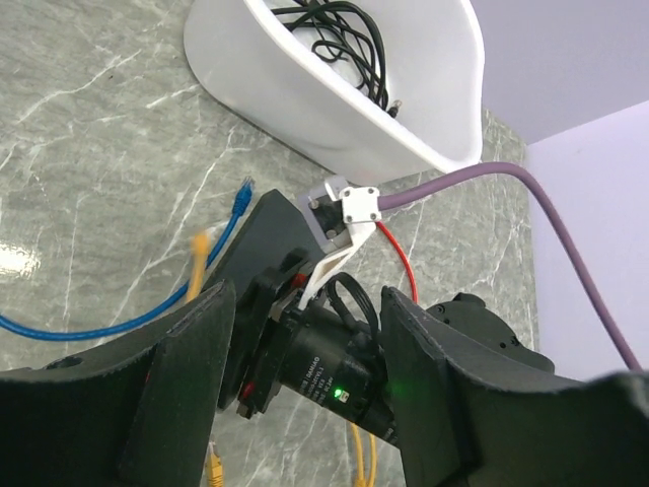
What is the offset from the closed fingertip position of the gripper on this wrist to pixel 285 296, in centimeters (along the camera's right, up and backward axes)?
(-1.6, -1.2, -8.2)

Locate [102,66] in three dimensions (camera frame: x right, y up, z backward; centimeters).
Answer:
(-19.4, 15.9, -34.7)

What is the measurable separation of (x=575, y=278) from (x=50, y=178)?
87.7cm

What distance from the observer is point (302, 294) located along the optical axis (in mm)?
231

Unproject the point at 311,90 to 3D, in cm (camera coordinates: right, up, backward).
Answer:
(-1.0, 13.3, -33.8)

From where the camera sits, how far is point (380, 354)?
238 millimetres

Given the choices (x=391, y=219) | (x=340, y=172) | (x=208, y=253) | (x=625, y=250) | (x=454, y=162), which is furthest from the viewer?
(x=625, y=250)

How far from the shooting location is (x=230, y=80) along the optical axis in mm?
370

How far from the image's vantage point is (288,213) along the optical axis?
0.416 metres

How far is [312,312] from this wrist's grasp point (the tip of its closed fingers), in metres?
0.099

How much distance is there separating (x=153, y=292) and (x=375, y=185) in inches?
13.01

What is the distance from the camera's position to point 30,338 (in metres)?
0.280

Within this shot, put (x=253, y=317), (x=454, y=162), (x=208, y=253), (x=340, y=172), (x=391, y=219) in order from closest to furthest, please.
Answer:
(x=253, y=317)
(x=208, y=253)
(x=454, y=162)
(x=340, y=172)
(x=391, y=219)

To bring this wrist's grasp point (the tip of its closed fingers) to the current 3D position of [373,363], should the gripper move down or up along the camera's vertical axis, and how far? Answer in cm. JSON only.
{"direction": "down", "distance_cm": 5.2}

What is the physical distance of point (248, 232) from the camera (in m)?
0.382

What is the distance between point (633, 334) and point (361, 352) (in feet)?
2.310

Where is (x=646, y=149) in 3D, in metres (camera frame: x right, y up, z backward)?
(0.624, 0.186, -0.758)

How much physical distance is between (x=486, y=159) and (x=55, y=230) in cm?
73.5

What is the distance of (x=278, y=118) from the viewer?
0.405 m

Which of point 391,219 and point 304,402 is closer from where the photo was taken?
point 304,402

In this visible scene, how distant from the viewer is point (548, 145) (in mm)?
915

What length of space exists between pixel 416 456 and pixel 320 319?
0.153 m

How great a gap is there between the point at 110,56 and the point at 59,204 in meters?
0.146

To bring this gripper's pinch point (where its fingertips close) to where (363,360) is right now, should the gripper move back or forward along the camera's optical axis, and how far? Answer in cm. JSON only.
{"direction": "forward", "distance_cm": 8.6}

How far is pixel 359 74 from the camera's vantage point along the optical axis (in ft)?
1.846

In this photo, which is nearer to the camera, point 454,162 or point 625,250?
point 454,162

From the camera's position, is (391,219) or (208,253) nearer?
(208,253)
